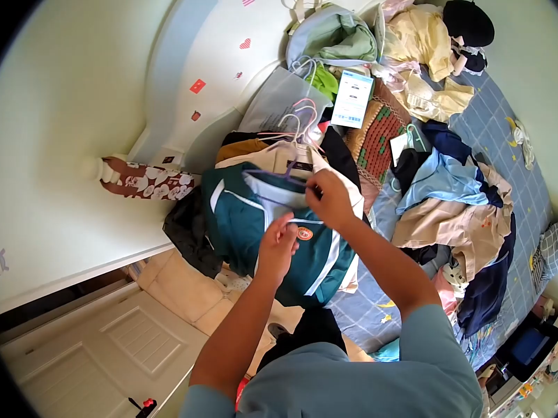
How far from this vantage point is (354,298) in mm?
794

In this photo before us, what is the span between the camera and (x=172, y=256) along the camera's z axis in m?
1.55

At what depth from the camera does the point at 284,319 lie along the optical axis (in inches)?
52.88

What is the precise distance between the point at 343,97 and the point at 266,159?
0.963ft

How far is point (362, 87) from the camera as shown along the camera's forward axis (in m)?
0.54

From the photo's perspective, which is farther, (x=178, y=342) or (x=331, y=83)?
(x=178, y=342)

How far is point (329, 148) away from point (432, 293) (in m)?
0.45

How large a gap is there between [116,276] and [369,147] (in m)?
2.30

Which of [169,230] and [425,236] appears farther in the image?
[169,230]

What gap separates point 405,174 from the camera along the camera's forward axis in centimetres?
71.7

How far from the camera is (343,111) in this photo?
0.58 metres

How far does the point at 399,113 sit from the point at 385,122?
8.1 cm

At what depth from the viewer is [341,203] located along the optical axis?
424mm

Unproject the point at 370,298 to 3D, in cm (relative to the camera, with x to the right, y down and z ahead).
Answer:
(37.7, 37.6, 77.8)

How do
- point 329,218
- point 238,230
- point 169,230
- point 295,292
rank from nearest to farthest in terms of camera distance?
point 329,218
point 238,230
point 295,292
point 169,230

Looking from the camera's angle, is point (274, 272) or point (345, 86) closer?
point (274, 272)

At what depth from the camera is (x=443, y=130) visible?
64.1 cm

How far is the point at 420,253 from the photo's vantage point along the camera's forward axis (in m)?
0.72

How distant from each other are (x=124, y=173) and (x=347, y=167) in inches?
24.04

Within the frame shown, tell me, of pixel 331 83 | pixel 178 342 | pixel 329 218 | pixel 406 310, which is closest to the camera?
pixel 406 310

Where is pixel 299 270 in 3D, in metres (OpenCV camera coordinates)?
(0.066, 0.206, 0.703)

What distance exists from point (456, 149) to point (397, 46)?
1.602 ft

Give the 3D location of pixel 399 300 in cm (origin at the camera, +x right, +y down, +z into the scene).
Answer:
(22.4, 17.3, 33.1)
